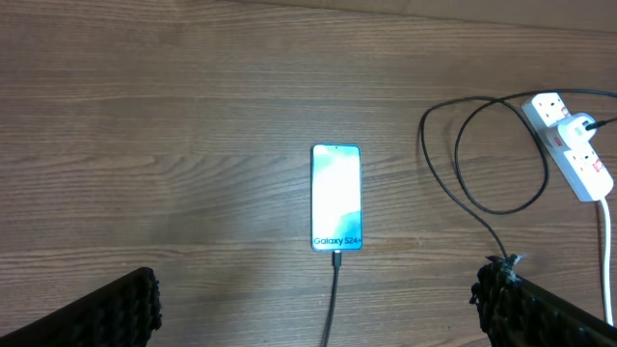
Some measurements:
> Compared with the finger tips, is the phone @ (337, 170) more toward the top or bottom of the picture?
Top.
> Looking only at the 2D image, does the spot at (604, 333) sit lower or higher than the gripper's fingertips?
Lower.
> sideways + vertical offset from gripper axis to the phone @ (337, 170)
Right 1.7 in; down 5.2 in.
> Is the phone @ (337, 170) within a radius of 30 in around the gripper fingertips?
Yes.
